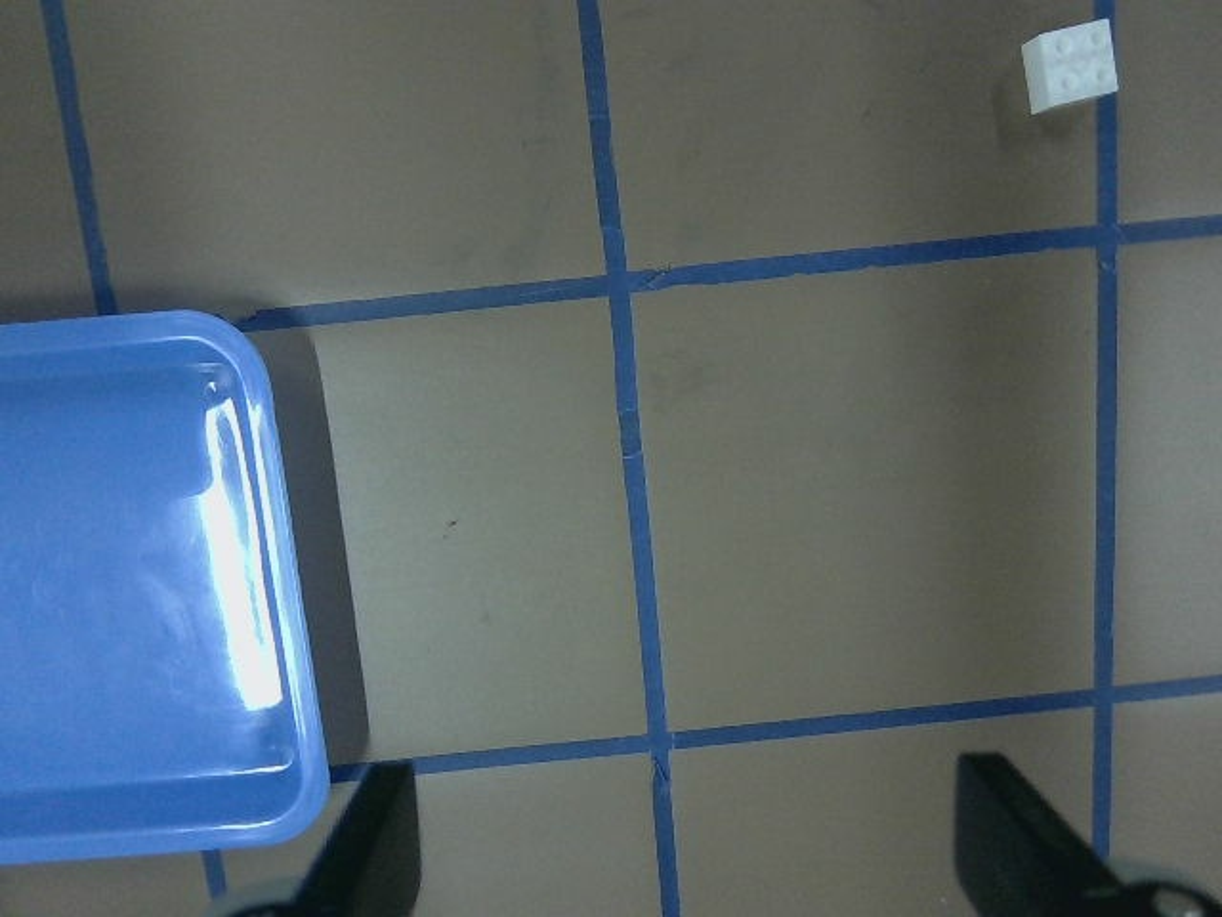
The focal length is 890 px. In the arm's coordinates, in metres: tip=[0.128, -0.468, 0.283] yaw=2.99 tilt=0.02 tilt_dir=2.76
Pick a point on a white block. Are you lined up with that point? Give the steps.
White block: at (1066, 62)
Going straight down, the gripper lands at: (630, 507)
Gap right in the image ≈ 0.198 m
Gap up in the image ≈ 0.203 m
Image right, in the arm's axes = (cos(yaw), sin(yaw)) = (cos(2.99), sin(2.99)) = (-0.989, 0.151)
Image up, in the arm's axes = (-sin(yaw), cos(yaw)) = (-0.151, -0.989)
Move = gap right · image right + gap up · image up = 0.198 · (-0.989, 0.151) + 0.203 · (-0.151, -0.989) = (-0.226, -0.171) m
Goal = tip + move = (0.128, -0.468) + (-0.226, -0.171) = (-0.098, -0.639) m
Length of the move = √((-0.226)² + (-0.171)²) = 0.283 m
Lined up (within 0.02 m)? 0.283 ≥ 0.02, so no
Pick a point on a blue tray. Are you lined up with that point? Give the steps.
Blue tray: at (159, 702)
Going straight down, the gripper lands at: (630, 507)
Gap right in the image ≈ -0.246 m
Gap up in the image ≈ -0.098 m
Image right, in the arm's axes = (cos(yaw), sin(yaw)) = (cos(2.99), sin(2.99)) = (-0.989, 0.151)
Image up, in the arm's axes = (-sin(yaw), cos(yaw)) = (-0.151, -0.989)
Move = gap right · image right + gap up · image up = -0.246 · (-0.989, 0.151) + (-0.098) · (-0.151, -0.989) = (0.258, 0.060) m
Goal = tip + move = (0.128, -0.468) + (0.258, 0.060) = (0.386, -0.408) m
Length of the move = √(0.258² + 0.060²) = 0.265 m
Lined up (within 0.02 m)? 0.265 ≥ 0.02, so no
